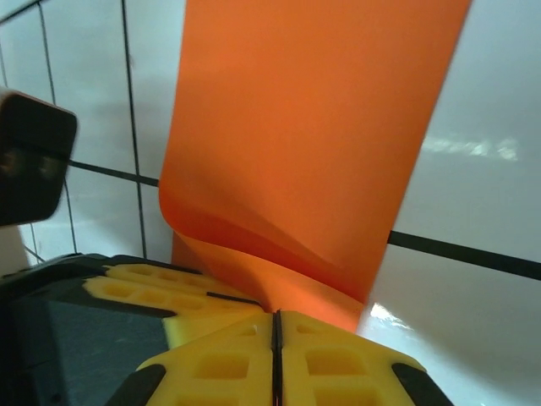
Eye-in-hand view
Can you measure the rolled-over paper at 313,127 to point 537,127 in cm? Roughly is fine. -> 5 centimeters.
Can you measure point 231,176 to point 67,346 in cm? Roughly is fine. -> 8 centimeters.
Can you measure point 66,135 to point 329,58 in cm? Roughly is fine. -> 10 centimeters.
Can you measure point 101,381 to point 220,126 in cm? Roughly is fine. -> 9 centimeters.
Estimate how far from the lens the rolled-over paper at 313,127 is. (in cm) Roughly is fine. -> 10 centimeters.
